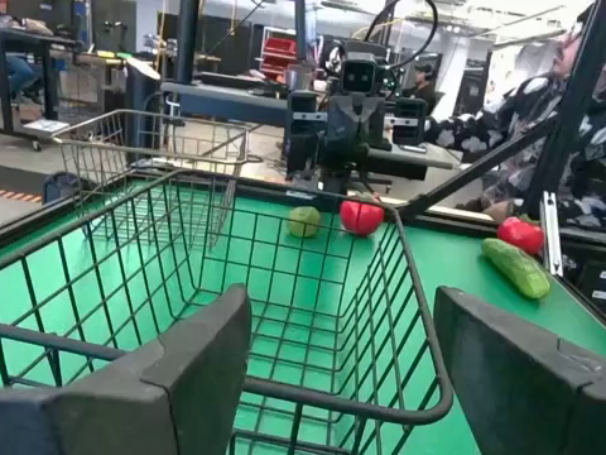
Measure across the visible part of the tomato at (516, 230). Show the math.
Physical size ≈ 6.9 cm
Endpoints: (502, 223), (542, 244)
Apparent size = sqrt((542 - 502)^2 + (244 - 223)^2) = 45 px
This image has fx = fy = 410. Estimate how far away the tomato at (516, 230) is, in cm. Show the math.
Distance from the camera = focal length * physical size / apparent size = 410 * 6.9 / 45 = 62.9 cm
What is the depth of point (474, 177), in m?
0.711
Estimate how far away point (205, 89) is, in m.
1.085
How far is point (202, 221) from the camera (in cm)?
60.2
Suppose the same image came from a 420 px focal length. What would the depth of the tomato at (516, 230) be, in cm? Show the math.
Distance from the camera = focal length * physical size / apparent size = 420 * 6.9 / 45 = 64.4 cm
